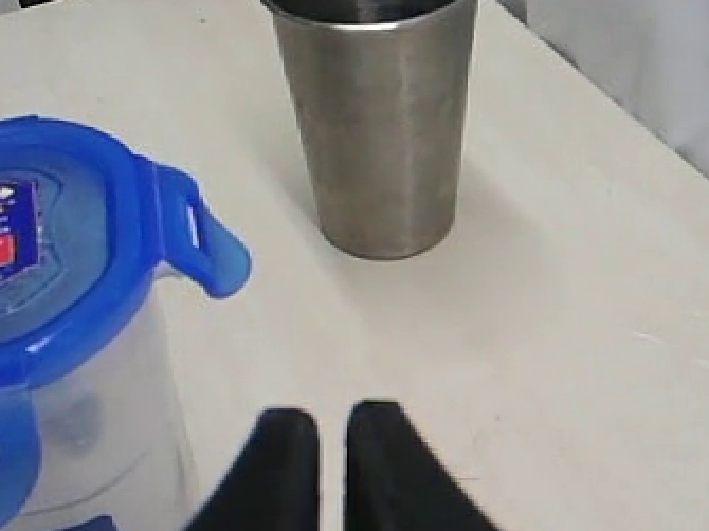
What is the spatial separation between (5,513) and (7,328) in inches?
1.55

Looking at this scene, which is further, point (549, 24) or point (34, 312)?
point (549, 24)

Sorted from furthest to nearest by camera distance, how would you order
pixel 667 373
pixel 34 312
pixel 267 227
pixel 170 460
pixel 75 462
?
1. pixel 267 227
2. pixel 667 373
3. pixel 170 460
4. pixel 75 462
5. pixel 34 312

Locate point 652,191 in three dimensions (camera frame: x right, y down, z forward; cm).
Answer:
(13.1, -3.3, 46.9)

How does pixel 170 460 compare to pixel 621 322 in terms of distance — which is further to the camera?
pixel 621 322

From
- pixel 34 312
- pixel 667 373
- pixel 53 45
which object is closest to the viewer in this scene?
pixel 34 312

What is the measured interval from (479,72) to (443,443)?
0.238 meters

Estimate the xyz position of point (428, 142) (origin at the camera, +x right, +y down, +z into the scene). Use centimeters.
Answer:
(2.9, -4.8, 40.6)

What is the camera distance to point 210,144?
0.513 meters

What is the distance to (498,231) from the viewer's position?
0.455 metres

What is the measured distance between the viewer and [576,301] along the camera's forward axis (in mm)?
422

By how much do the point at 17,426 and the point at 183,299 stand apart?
0.850 ft

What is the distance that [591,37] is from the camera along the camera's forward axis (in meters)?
0.518

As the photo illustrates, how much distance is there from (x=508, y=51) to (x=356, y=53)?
8.34 inches

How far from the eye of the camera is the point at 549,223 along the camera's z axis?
0.456 meters

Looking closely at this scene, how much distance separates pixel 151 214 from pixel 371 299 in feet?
0.789

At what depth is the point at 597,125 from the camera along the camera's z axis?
1.659 ft

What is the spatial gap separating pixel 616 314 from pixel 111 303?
0.276 meters

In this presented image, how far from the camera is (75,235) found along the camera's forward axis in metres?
0.190

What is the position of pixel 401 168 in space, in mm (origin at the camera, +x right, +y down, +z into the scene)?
(18, -38, 410)

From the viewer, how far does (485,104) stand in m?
0.525

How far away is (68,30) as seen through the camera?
0.604 metres

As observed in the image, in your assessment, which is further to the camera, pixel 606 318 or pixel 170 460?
pixel 606 318
